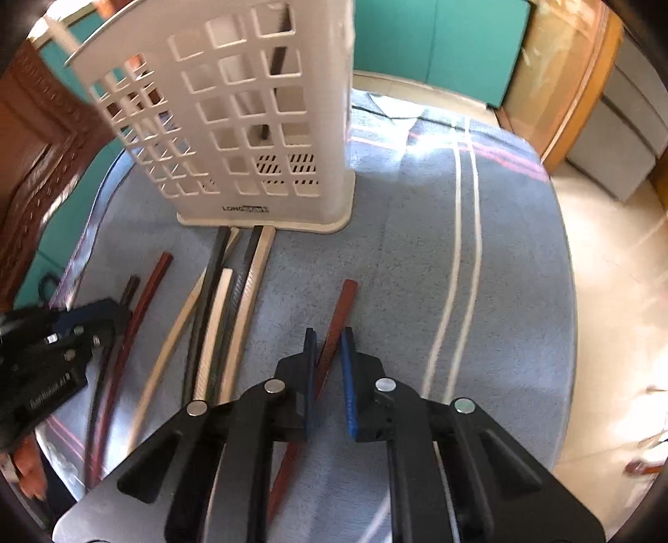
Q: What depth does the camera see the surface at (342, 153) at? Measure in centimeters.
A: About 11.7 cm
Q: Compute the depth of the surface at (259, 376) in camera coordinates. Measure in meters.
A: About 0.125 m
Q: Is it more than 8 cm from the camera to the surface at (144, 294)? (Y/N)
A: Y
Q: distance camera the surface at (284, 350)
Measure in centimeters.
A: About 13.1 cm
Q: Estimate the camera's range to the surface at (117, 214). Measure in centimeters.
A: About 17.3 cm
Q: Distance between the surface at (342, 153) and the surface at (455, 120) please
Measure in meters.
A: About 0.156 m
